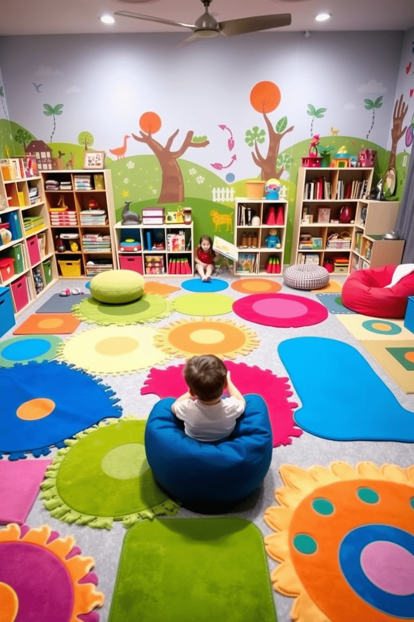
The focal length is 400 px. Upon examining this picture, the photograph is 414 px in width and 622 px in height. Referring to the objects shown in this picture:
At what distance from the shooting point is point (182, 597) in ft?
5.93

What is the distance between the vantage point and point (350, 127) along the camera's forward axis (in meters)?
5.89

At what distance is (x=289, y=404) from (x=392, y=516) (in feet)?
3.55

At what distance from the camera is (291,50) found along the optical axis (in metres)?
5.57

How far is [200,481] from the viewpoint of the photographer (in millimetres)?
2107

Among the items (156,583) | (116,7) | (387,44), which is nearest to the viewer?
(156,583)

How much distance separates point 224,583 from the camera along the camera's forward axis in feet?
6.12

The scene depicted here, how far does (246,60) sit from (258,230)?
2.38 metres

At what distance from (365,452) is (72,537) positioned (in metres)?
1.88

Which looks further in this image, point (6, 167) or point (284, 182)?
point (284, 182)

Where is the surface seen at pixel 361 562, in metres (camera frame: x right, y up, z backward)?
(0.76, -1.23, -1.96)

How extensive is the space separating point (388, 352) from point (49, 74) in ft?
18.8

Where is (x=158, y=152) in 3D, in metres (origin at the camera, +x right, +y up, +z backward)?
(-0.72, 2.37, -5.97)

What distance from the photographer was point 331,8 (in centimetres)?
459

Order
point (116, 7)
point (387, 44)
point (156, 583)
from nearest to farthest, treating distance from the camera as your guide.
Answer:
point (156, 583) < point (116, 7) < point (387, 44)

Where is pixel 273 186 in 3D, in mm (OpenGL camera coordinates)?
(997, 1860, -5980)

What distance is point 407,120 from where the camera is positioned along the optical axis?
541cm

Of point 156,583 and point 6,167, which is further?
point 6,167

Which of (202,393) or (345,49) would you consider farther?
(345,49)

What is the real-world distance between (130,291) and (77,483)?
2.97 metres

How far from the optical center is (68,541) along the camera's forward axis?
2.08m

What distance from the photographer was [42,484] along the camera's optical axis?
95.3 inches

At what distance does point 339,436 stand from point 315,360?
3.51ft
